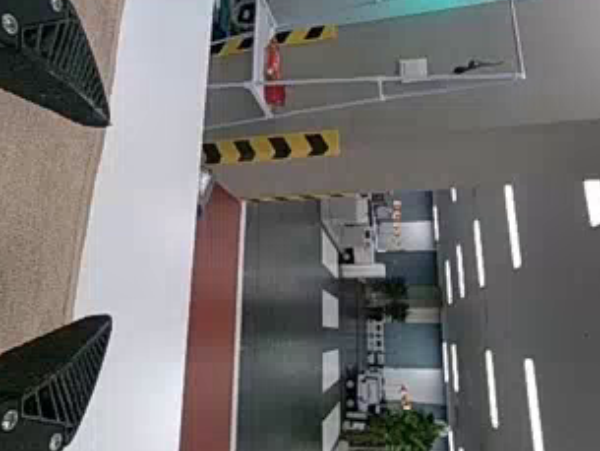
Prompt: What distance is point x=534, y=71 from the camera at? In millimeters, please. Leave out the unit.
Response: 1947

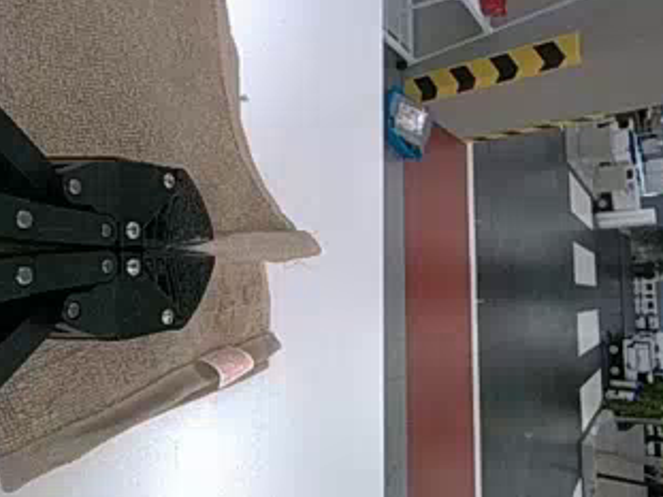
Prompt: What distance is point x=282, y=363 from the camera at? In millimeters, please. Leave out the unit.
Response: 346

